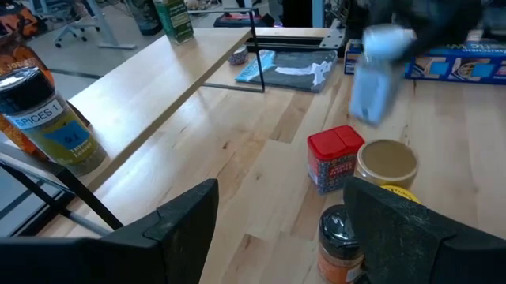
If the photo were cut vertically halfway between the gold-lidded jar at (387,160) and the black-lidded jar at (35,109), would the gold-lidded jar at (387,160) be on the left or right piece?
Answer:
Right
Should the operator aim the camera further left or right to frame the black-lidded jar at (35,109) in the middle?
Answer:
Left
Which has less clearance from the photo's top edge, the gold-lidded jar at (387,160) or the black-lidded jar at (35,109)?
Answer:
The black-lidded jar
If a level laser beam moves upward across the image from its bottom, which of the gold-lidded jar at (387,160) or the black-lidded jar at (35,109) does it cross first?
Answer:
The gold-lidded jar
